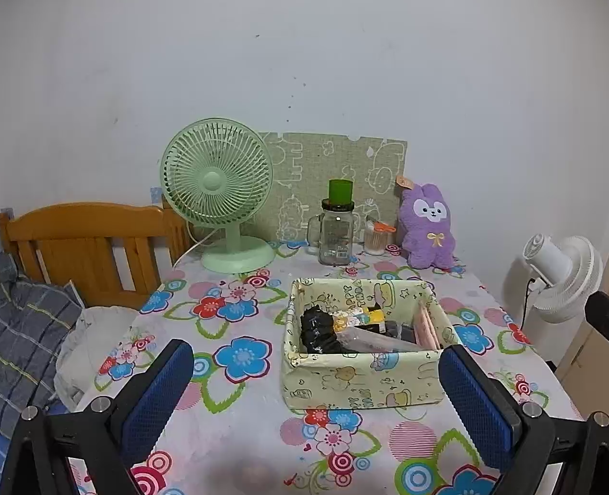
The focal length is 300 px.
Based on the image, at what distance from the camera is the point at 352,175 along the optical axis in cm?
73.0

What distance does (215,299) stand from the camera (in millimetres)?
533

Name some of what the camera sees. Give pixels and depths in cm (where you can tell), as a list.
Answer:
- purple plush rabbit (429, 227): 65.1 cm
- green fan (218, 201): 52.2 cm
- glass jar (337, 230)
- table (235, 441): 27.0 cm
- fabric storage box (360, 383): 28.6 cm

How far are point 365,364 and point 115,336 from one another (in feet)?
1.81

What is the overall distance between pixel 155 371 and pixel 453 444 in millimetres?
334

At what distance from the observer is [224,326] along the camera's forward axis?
0.46m

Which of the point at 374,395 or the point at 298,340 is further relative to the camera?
the point at 298,340

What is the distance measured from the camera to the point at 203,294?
54.7cm

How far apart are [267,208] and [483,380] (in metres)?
0.72

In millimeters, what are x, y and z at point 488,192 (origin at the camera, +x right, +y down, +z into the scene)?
(535, -165, 734)

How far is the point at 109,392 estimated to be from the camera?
303 millimetres

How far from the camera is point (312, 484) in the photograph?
0.23 meters

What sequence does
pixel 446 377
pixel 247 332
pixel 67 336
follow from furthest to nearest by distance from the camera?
pixel 67 336 → pixel 247 332 → pixel 446 377

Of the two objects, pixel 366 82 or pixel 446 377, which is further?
pixel 366 82

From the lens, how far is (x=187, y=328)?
0.45 meters

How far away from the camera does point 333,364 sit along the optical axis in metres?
0.27

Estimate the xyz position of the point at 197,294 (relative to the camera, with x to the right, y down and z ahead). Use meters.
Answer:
(-0.209, 0.090, 0.546)

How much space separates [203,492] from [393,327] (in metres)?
0.32
